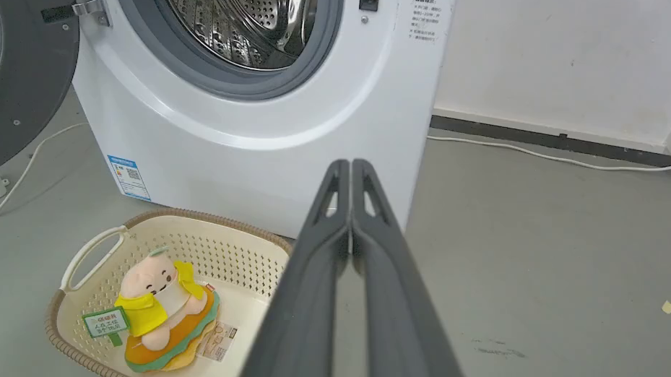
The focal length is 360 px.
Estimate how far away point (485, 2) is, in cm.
84.4
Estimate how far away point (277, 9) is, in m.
0.517
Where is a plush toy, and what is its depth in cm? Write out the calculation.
Position in the image: (168, 305)
Opposite edges: (120, 290), (200, 340)
Size in the image = sqrt((200 - 120)^2 + (340 - 290)^2) = 94 px
Physical size ≈ 13.3 cm
Distance from the camera = focal length * physical size / size in the image = 360 * 13.3 / 94 = 50.9 cm
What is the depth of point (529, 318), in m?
0.606
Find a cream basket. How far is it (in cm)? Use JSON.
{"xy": [236, 254], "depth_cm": 58.2}
